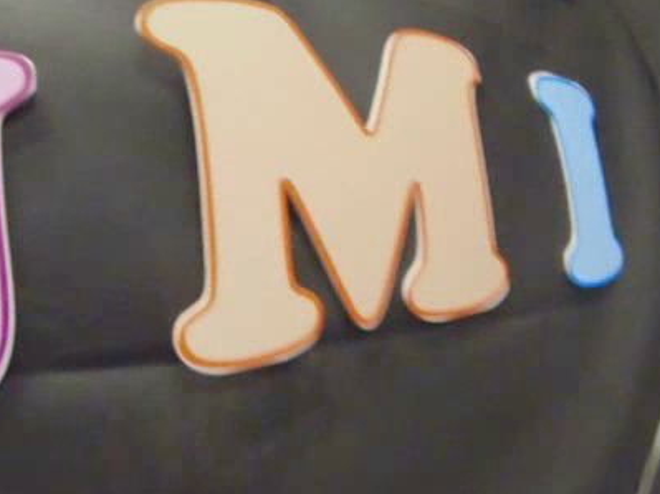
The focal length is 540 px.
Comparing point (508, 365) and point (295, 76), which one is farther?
point (508, 365)

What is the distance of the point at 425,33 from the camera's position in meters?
0.508

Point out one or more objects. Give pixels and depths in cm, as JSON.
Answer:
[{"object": "black cloth wall", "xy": [123, 483], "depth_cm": 33.8}]

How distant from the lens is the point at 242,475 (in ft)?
1.245

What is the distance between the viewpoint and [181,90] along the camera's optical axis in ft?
1.267

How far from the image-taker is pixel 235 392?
0.383m

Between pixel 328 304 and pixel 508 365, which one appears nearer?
pixel 328 304

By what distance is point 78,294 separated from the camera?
33.9 cm

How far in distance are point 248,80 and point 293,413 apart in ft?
0.988

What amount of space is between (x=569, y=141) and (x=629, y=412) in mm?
397

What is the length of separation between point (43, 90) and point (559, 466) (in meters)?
0.672

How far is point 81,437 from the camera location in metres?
0.328

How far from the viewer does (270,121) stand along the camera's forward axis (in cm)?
41.2

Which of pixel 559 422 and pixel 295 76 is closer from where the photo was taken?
pixel 295 76

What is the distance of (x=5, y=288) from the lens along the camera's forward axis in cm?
31.4

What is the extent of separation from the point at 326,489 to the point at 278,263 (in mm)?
219

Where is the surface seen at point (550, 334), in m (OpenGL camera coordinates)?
(0.242, -0.095, -0.545)

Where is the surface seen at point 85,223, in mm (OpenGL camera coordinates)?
(-166, 22, -346)
